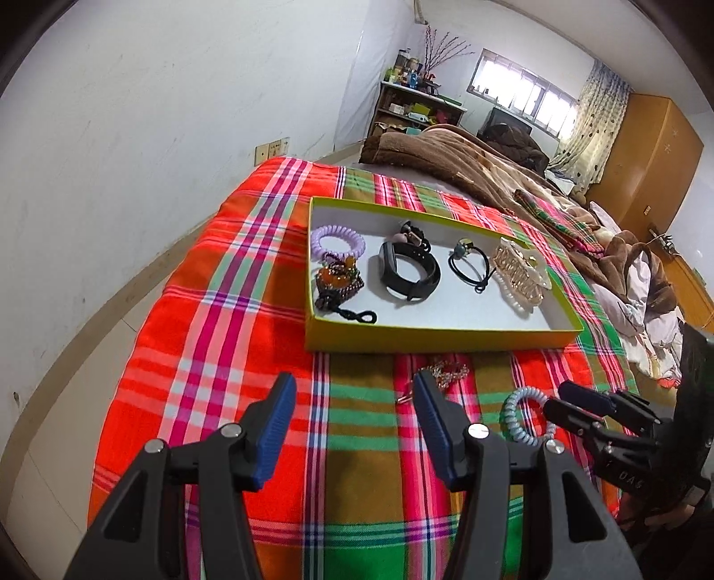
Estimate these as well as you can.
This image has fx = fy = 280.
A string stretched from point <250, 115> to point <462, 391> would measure 1086 millimetres.
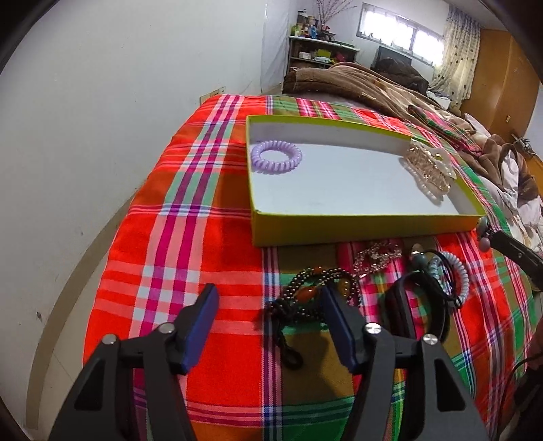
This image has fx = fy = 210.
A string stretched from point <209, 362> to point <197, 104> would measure 1127 millimetres.
